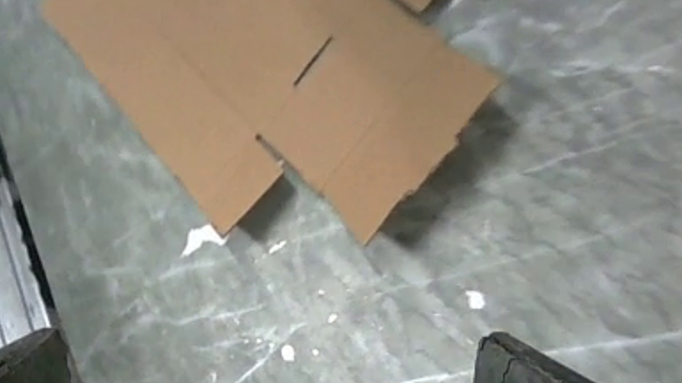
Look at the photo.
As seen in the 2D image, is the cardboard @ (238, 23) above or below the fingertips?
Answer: above
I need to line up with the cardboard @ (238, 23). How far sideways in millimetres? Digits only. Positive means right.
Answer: -30
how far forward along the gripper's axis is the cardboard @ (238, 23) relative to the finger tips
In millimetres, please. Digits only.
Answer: 265
